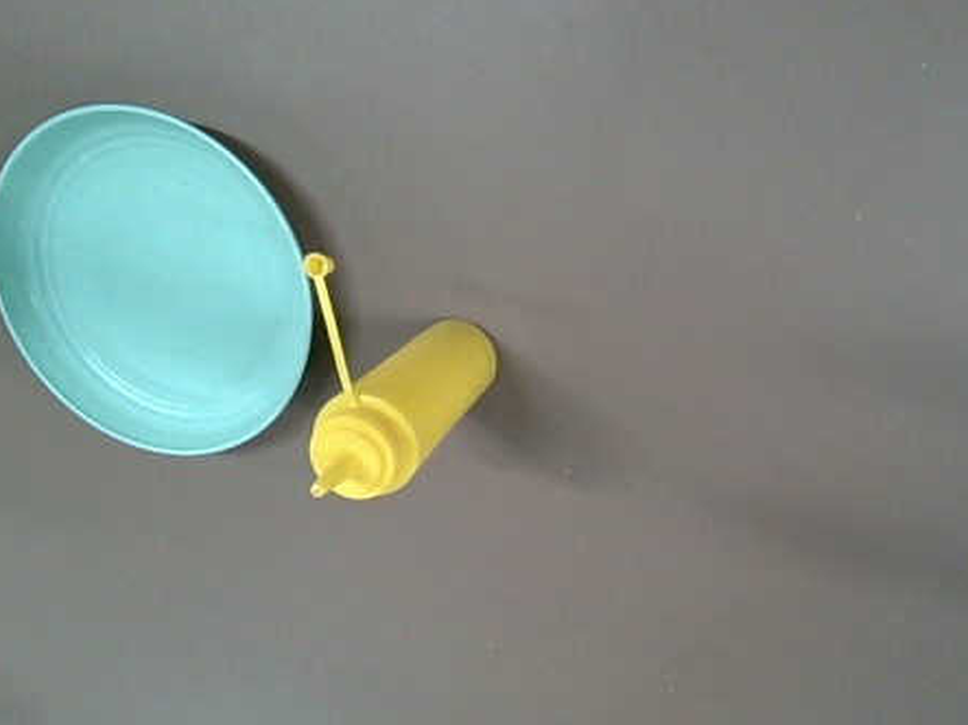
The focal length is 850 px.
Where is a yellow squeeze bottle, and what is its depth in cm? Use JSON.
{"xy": [385, 420], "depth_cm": 36.4}
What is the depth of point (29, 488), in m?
0.681
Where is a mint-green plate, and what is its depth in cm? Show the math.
Pixel: (151, 284)
Edges: (16, 146), (281, 410)
Apparent size = sqrt((281 - 16)^2 + (410 - 146)^2) = 374 px
True size: about 21.4 cm
Distance from the camera = focal length * true size / apparent size = 850 * 21.4 / 374 = 48.6 cm
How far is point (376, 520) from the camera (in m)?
0.589
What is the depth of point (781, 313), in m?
0.449
